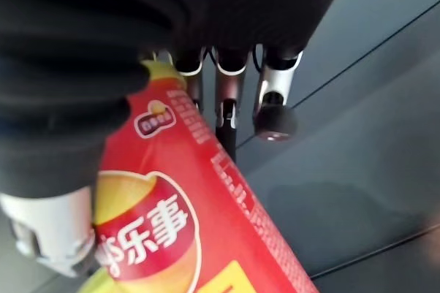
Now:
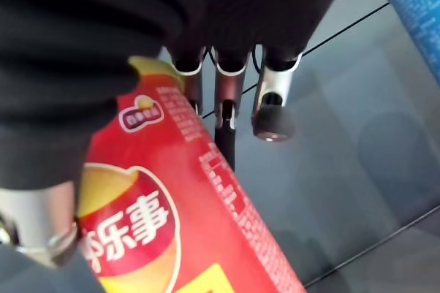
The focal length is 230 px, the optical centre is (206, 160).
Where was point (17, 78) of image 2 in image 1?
on the gripper
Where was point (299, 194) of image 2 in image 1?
[370, 178]
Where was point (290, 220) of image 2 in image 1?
[362, 198]
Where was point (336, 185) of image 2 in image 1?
[406, 169]
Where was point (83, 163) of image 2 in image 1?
on the gripper
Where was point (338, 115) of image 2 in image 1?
[412, 106]
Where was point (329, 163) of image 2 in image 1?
[400, 151]
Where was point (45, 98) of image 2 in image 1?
on the gripper
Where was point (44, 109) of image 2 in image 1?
on the gripper
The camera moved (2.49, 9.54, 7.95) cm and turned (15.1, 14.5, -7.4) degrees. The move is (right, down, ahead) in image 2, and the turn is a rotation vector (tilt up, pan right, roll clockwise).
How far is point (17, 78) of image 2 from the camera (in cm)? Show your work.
Same point in image 1: it moves with the camera, so can't triangulate
Depth by eye ≈ 3.9 cm
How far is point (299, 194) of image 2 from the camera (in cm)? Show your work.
Same point in image 1: (370, 178)
Lens distortion: small
With the camera's turn undone = (370, 178) rotated by (-15.1, -14.5, 7.4) degrees = (294, 252)
Shift in y = 252 − 194 = 58 px
Pixels from centre = 252 − 160 = 92 px
Depth = (focal length × move down − pixels from centre × move ahead) ÷ shift = (230 × 9.54 − 92 × 7.95) ÷ 58 = (2194.2 − 731.4) ÷ 58 = 1462.8 ÷ 58 = 25.2 cm
